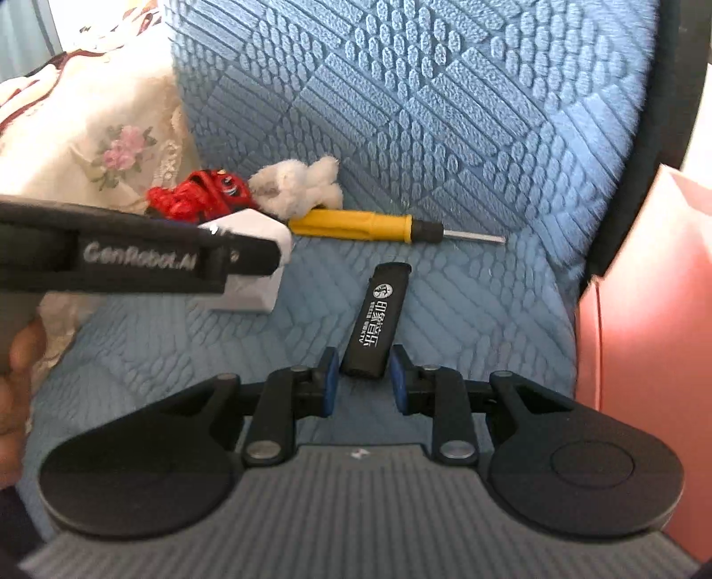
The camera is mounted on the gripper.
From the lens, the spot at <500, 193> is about one hundred ninety-three millimetres away.
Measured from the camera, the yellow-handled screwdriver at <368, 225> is two hundred twelve millimetres away.
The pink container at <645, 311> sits one hundred seven millimetres from the camera.
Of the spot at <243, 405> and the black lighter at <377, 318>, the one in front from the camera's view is the spot at <243, 405>.
